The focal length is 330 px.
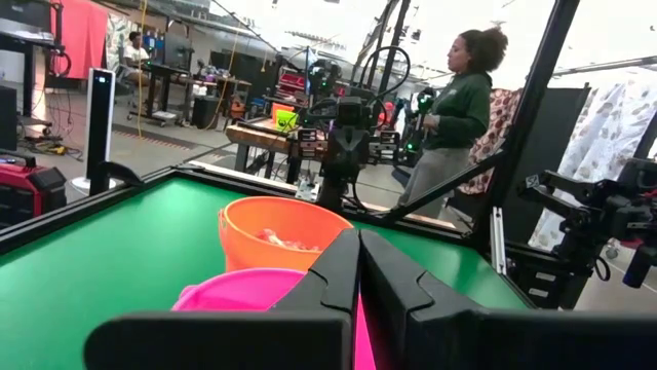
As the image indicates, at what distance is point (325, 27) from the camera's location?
4.197m

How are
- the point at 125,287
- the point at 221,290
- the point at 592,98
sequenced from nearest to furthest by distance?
the point at 221,290 → the point at 125,287 → the point at 592,98

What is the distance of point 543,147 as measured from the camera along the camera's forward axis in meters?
3.296

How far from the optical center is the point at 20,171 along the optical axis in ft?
5.670

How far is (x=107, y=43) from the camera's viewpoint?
4039 mm

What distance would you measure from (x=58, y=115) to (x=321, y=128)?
478.3 centimetres

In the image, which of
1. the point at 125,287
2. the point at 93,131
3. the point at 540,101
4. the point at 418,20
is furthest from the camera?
the point at 418,20

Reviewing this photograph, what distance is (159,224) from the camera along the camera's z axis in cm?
53.7

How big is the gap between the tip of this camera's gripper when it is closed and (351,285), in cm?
4.3

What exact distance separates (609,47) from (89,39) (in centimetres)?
549.1

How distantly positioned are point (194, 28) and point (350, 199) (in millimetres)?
4730

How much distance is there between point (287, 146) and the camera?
1839mm

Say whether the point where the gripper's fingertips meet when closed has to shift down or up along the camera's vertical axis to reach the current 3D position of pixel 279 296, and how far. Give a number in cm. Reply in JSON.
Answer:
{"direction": "down", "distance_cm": 6.6}

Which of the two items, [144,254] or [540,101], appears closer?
[144,254]

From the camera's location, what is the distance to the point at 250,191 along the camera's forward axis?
0.778m

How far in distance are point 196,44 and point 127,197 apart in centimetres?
469.8

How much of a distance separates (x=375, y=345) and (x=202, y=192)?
0.699 m

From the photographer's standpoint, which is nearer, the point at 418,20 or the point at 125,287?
the point at 125,287

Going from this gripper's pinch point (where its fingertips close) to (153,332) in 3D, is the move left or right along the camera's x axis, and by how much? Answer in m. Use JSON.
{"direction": "left", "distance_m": 0.029}

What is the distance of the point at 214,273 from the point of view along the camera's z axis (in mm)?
441

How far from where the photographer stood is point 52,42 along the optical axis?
3440mm

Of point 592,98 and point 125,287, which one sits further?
point 592,98

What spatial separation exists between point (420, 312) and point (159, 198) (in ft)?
2.186

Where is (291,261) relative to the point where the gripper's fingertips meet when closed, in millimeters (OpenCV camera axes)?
(-46, 48, 193)

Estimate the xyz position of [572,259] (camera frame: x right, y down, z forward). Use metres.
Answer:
(0.571, 0.169, 0.778)

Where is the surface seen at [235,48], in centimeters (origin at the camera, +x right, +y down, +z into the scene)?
(-130.4, -191.0, 454.9)

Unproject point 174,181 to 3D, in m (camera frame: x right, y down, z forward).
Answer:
(-0.349, -0.015, 0.740)
